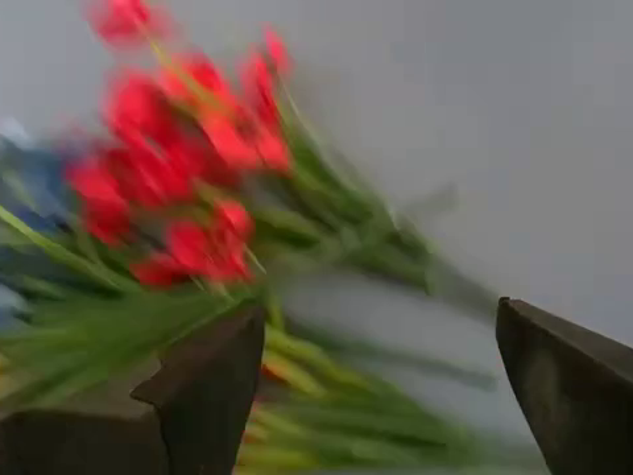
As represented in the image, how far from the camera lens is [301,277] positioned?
8.75 inches

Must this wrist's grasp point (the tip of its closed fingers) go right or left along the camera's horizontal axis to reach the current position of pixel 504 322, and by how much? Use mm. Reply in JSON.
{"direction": "right", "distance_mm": 28}

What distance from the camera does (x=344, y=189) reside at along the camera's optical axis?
0.231 metres

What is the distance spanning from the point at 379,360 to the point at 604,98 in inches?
8.74

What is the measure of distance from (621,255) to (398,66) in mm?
175

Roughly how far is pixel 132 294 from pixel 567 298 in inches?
8.92

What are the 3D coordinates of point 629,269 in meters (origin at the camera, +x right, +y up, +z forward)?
(0.187, -0.019, 0.241)

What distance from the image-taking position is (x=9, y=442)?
0.037 meters

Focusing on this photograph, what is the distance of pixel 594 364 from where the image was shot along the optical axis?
67 millimetres

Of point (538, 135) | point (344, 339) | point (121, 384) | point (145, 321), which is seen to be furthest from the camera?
point (538, 135)

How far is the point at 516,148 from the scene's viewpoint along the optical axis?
0.250 m

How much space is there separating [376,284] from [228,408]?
154 mm

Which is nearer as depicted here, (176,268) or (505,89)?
(176,268)

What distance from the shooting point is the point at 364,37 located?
25.6cm

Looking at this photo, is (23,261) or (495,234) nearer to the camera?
(23,261)

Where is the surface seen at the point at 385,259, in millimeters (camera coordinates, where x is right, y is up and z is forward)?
(35, -11, 216)

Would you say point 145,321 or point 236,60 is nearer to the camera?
point 145,321

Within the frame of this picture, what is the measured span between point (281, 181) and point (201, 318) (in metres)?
0.083

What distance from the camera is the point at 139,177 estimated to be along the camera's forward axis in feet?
0.612

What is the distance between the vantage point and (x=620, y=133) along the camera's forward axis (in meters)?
0.259

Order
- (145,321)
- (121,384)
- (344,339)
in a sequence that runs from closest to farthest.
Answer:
(121,384) < (145,321) < (344,339)

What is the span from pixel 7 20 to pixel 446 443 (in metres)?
0.322

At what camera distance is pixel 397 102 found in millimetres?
249

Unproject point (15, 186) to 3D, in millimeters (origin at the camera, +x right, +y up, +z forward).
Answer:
(-135, 23, 199)

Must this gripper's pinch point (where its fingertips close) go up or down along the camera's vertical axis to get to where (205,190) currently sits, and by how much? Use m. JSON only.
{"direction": "up", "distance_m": 0.041}

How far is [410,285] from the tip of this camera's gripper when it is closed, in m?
0.117

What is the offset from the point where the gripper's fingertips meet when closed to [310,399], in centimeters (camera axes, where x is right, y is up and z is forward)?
(-2.0, -5.4, 8.8)
